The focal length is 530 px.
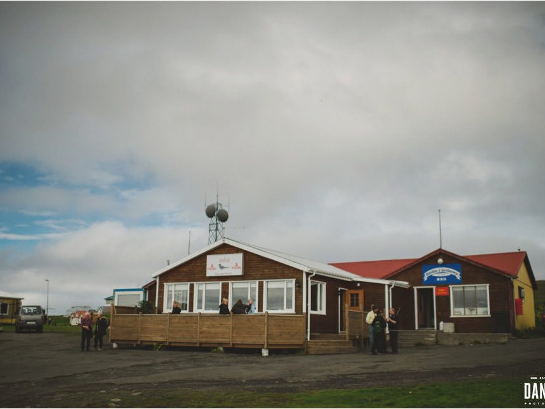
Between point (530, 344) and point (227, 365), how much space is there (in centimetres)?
1238

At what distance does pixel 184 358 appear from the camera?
1861 cm

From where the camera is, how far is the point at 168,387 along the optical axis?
472 inches

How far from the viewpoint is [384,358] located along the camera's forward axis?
1724cm

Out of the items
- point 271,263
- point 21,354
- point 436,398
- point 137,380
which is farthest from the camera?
point 271,263

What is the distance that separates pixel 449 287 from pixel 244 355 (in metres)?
14.1

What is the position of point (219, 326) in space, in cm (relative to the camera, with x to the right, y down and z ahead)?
(-215, 494, 2142)

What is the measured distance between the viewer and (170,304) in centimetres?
2703

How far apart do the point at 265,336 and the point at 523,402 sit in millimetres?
12166

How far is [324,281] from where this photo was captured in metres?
24.8

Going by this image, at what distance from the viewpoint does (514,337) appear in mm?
26157

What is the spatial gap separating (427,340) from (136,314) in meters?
13.7

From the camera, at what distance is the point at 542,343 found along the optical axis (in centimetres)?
2065

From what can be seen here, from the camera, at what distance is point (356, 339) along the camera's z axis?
23378mm

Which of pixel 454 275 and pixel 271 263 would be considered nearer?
pixel 271 263

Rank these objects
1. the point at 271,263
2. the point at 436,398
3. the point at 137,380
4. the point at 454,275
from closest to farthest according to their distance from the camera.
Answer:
the point at 436,398, the point at 137,380, the point at 271,263, the point at 454,275

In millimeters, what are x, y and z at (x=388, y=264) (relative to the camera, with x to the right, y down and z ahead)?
(7800, 4022, 35510)

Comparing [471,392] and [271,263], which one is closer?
[471,392]

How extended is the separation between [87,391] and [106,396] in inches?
36.9

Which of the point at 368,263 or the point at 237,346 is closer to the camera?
the point at 237,346

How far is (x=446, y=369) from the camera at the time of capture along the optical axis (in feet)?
43.7

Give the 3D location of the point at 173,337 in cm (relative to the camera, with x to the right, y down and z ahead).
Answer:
(-422, 566, 2251)

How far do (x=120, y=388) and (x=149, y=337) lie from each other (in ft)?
38.1
